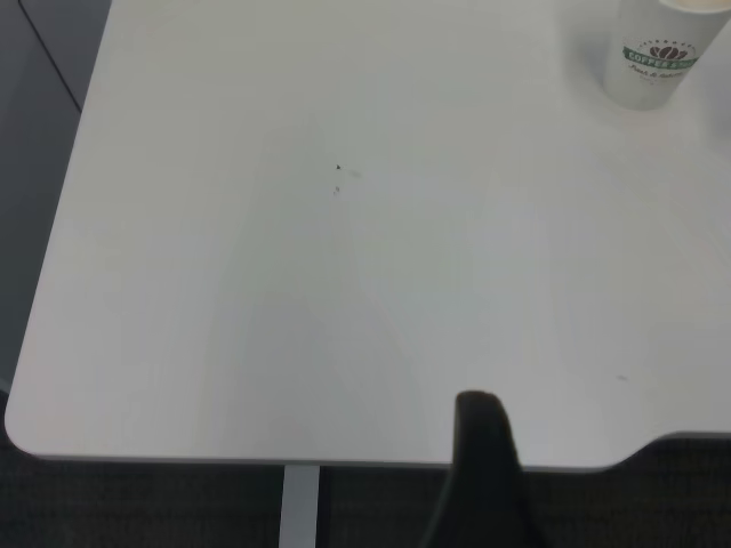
Point column 653, row 328 is at a depth of 51 centimetres.
Point column 675, row 198 is at a depth of 56 centimetres.
Point column 375, row 179 is at a depth of 57 centimetres.
Point column 264, row 67 is at a depth of 63 centimetres.
Point column 83, row 251 is at a depth of 54 centimetres.
Point column 385, row 248 is at a depth of 54 centimetres.
From the viewpoint of this photo, point column 463, row 312 is 52 centimetres away.
